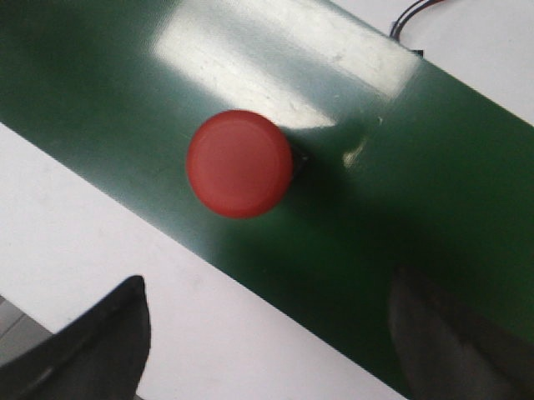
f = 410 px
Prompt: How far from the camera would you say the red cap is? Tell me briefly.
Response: Maybe 11.9 cm.

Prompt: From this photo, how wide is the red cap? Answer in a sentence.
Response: My estimate is 3.2 cm.

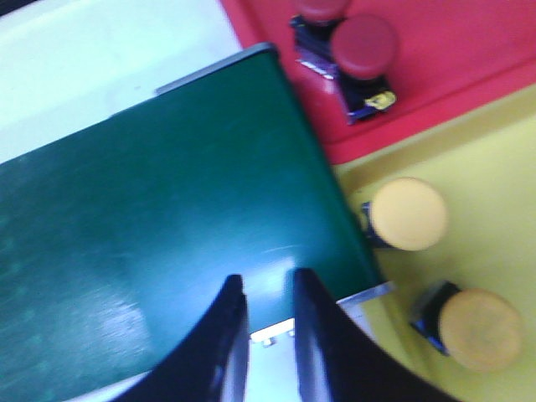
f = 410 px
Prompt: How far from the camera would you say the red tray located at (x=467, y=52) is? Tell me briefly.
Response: Maybe 30.3 cm.

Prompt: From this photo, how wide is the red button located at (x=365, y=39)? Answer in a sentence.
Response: My estimate is 3.7 cm.

